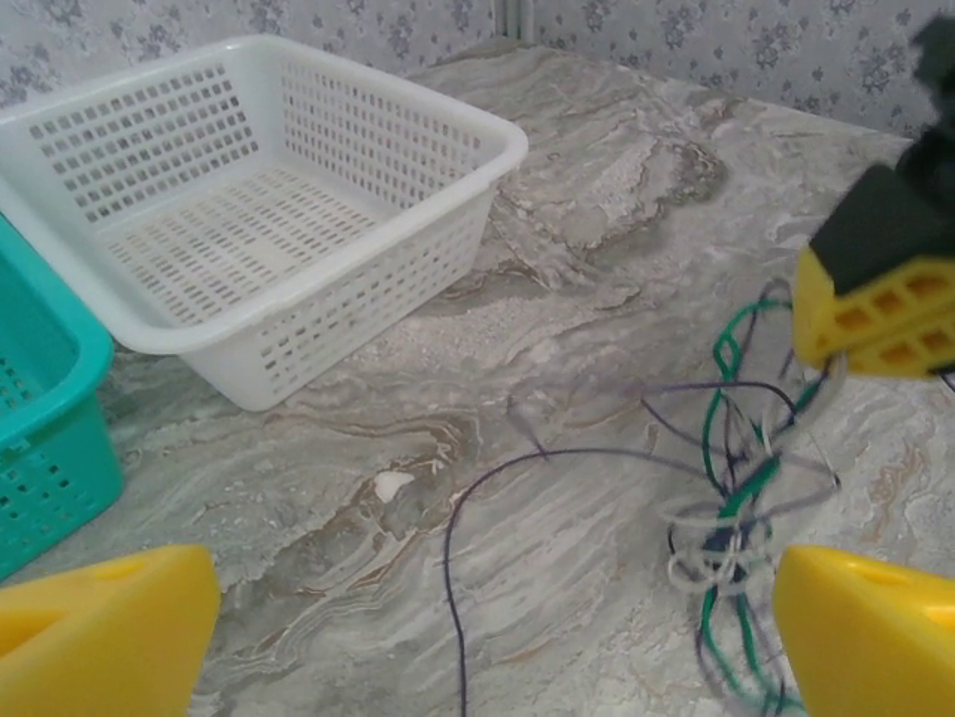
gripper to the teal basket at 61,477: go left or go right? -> Left!
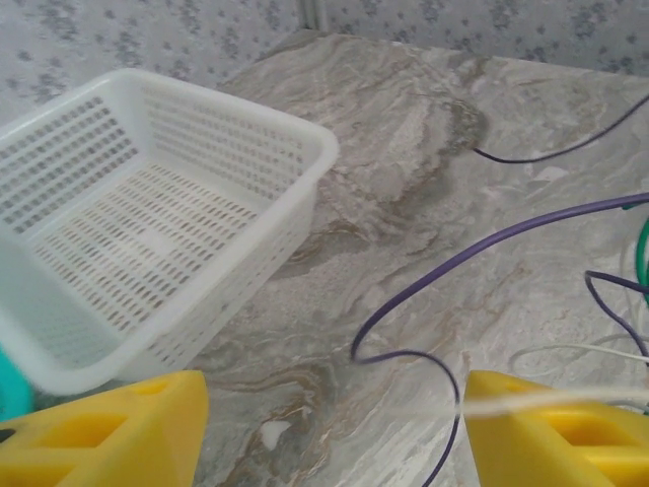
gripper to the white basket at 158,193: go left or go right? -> Left!
